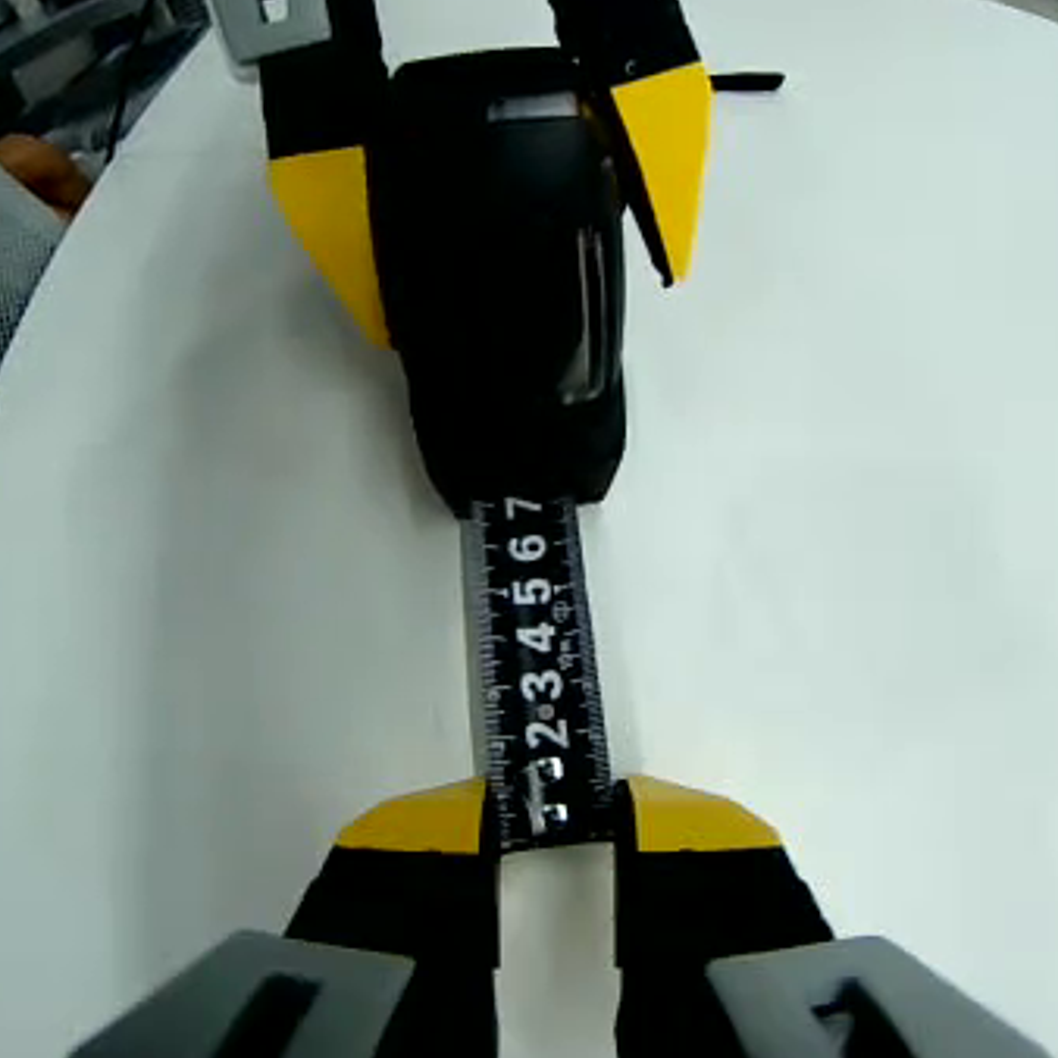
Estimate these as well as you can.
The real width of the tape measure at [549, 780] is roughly twenty-three millimetres.
